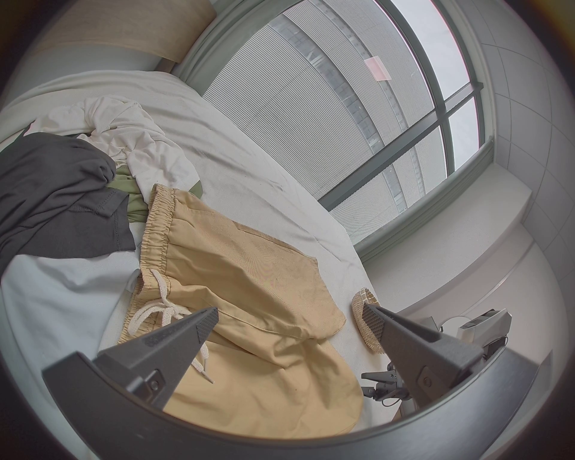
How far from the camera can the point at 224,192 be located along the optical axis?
14.17 inches

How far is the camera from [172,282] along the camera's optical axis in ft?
0.45

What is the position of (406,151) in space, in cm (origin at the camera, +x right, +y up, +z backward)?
(110.6, 71.8, -111.3)

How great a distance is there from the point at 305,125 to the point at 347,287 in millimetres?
1112

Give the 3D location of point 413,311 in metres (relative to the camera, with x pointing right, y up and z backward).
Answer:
(1.721, -1.113, -1.584)

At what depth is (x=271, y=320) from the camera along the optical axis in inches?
7.53

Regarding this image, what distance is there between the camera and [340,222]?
1.56 m

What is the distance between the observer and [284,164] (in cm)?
121.1

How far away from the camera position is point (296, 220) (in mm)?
599

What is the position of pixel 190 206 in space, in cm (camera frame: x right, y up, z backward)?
(-15.6, 3.8, -22.7)

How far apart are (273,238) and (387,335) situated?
0.35 metres

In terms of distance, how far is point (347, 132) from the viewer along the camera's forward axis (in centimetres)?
108.7

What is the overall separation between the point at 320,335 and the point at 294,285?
137mm

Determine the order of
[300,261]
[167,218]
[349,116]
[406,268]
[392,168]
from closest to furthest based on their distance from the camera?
1. [167,218]
2. [300,261]
3. [349,116]
4. [392,168]
5. [406,268]

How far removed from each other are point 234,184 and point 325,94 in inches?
41.71

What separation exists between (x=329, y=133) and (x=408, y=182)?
1.01m

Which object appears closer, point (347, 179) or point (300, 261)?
point (300, 261)

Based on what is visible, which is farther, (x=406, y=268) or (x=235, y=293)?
(x=406, y=268)

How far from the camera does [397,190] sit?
1.38 m

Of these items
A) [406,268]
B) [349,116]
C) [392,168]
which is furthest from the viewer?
[406,268]

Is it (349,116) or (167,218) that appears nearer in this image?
(167,218)

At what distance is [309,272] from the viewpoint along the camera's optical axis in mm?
441

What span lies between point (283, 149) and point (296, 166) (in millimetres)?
184
